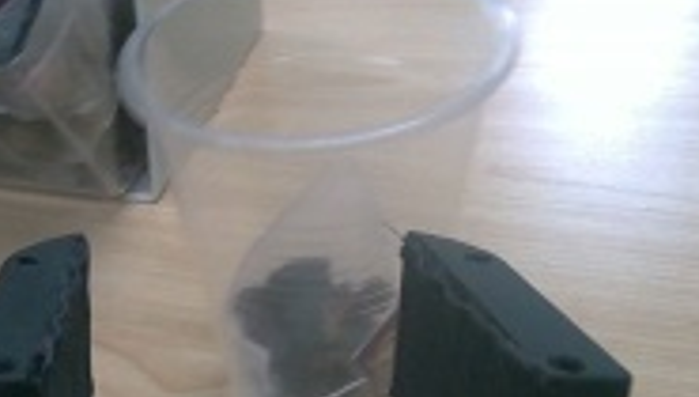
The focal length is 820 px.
Input: Farther one, the spot at [32, 224] or the spot at [530, 73]?
Output: the spot at [530, 73]
Input: Find the cup. Give the pixel, then the depth in cm. It may not be in the frame, in which case answer 'null'.
Output: [323, 156], 13.1 centimeters
Input: In this image, is the spot at [534, 387] over 10 centimeters away from the camera?
Output: nope
